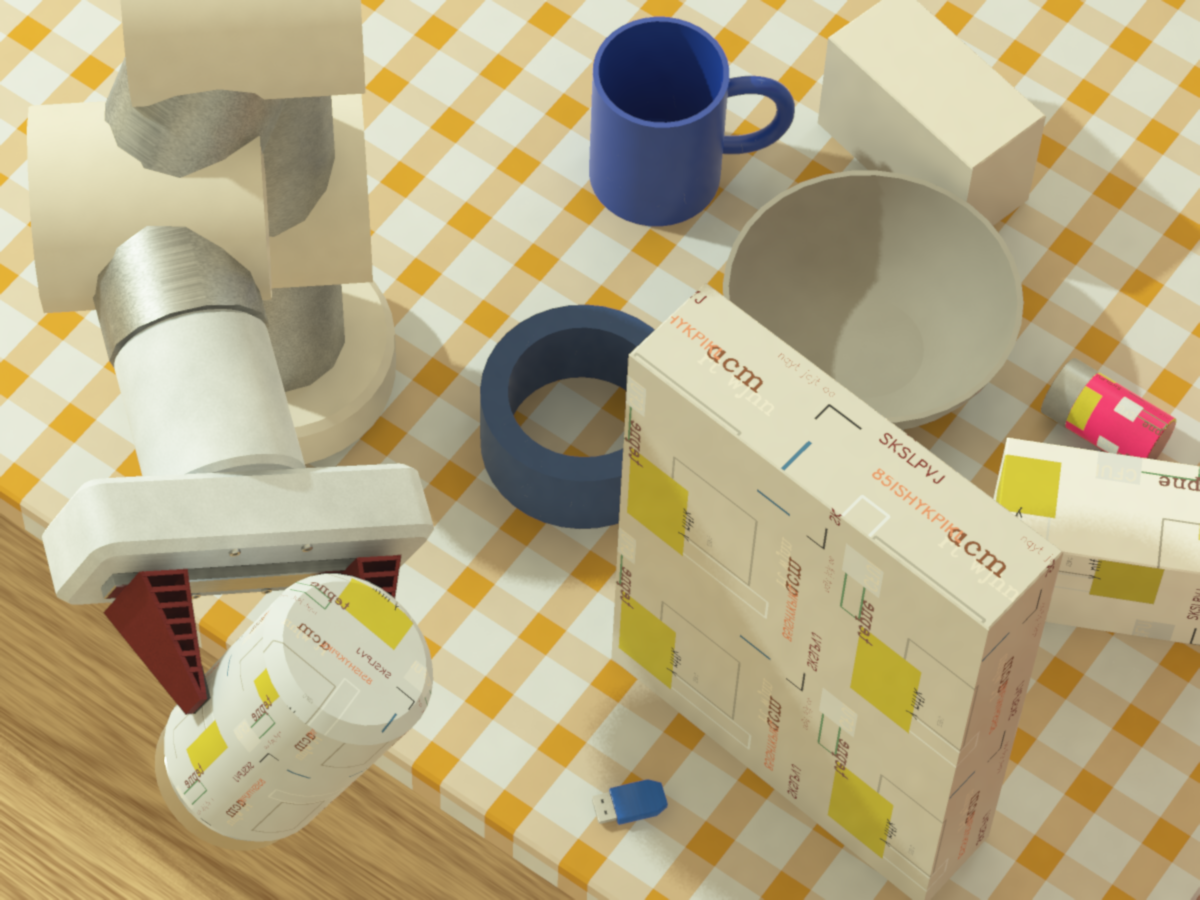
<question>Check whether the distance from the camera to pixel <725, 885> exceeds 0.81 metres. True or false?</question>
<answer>True.</answer>
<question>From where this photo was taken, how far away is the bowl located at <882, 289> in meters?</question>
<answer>Approx. 2.01 metres.</answer>
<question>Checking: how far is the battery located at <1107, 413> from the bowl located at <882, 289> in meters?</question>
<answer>Approx. 0.14 metres.</answer>
